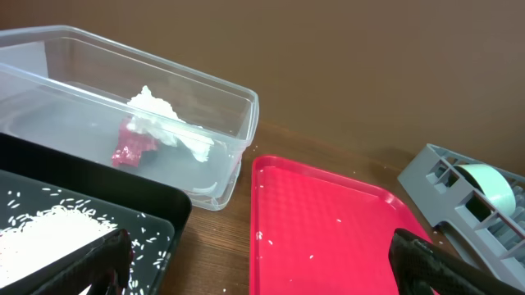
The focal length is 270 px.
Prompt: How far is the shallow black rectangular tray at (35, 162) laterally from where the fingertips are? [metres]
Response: left 0.234 metres

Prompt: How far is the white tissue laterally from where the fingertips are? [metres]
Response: left 0.124 metres

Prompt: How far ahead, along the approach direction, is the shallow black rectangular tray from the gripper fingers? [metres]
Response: 0.165 metres

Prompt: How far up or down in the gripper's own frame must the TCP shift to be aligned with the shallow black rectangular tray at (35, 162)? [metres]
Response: down 0.060 metres

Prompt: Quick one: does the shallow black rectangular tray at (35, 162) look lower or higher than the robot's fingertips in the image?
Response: higher

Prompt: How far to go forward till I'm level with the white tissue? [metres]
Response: 0.190 metres

